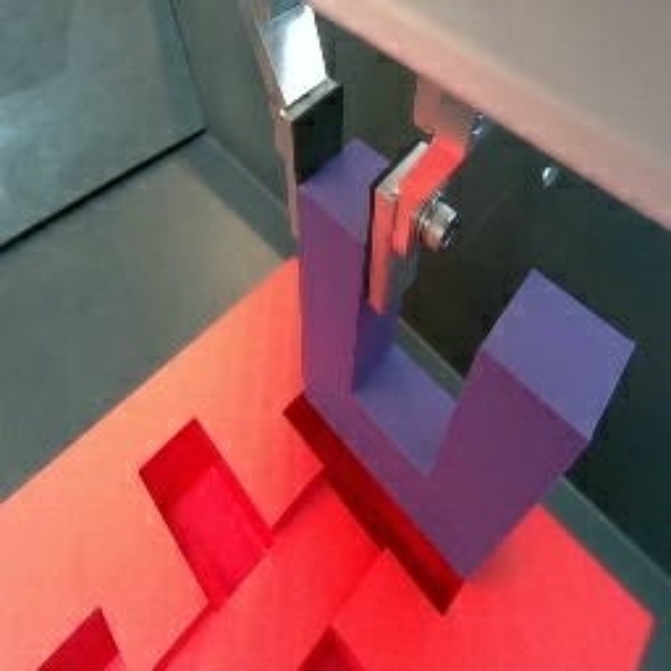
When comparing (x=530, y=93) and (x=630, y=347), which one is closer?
(x=530, y=93)

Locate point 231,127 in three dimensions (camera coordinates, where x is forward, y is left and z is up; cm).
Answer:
(39.6, 9.4, 15.2)

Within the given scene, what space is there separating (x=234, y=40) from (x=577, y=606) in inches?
15.10

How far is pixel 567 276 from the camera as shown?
0.752ft

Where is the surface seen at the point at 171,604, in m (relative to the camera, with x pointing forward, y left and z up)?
(0.172, 0.066, -0.086)

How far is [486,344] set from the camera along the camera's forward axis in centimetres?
11.1

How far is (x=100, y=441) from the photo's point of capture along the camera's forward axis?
0.206 metres

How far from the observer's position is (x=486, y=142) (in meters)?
0.240

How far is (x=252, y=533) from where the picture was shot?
0.760 feet

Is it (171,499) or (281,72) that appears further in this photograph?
(171,499)

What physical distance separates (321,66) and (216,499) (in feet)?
0.611

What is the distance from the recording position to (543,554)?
183 millimetres

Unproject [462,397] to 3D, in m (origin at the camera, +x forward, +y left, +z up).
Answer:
(0.126, -0.041, -0.014)

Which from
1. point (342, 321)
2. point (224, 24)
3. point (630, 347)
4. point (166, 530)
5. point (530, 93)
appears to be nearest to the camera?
point (530, 93)

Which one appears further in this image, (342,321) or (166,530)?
(166,530)

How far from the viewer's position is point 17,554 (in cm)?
18.0

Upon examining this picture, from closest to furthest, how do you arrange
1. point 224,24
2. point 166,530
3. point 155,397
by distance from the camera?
point 166,530 < point 155,397 < point 224,24

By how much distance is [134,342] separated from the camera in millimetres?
302

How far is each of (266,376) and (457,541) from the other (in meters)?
0.115

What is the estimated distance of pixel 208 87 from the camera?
40.4cm

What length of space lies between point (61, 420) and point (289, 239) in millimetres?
198

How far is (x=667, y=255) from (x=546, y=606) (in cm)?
13.7

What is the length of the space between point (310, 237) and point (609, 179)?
9.9 centimetres
